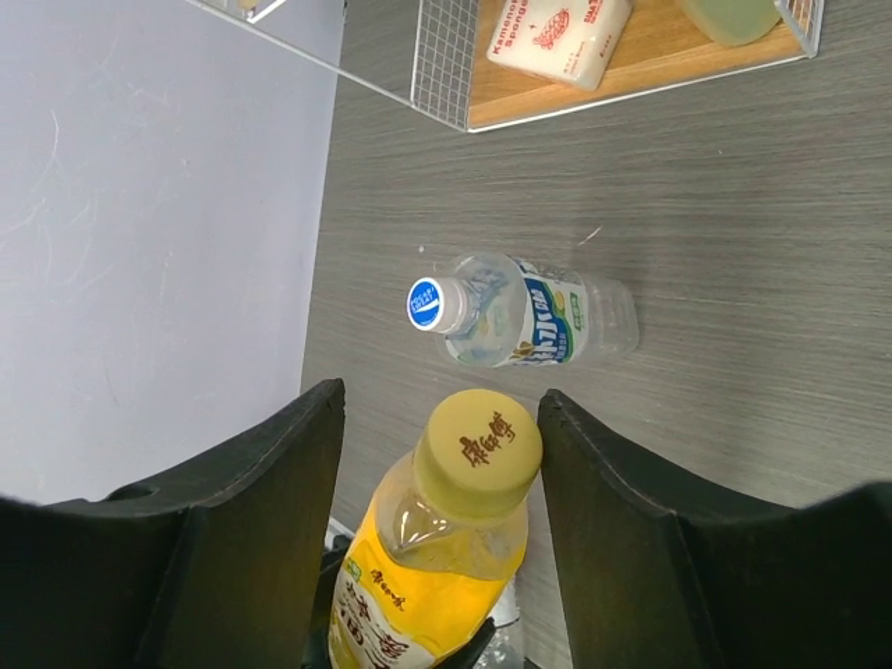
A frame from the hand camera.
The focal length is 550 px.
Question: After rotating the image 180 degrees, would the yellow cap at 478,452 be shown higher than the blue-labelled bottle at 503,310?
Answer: yes

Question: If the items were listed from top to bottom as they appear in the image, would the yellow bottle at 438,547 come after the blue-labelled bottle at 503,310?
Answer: yes

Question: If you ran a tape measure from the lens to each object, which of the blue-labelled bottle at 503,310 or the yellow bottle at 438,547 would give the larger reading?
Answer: the blue-labelled bottle

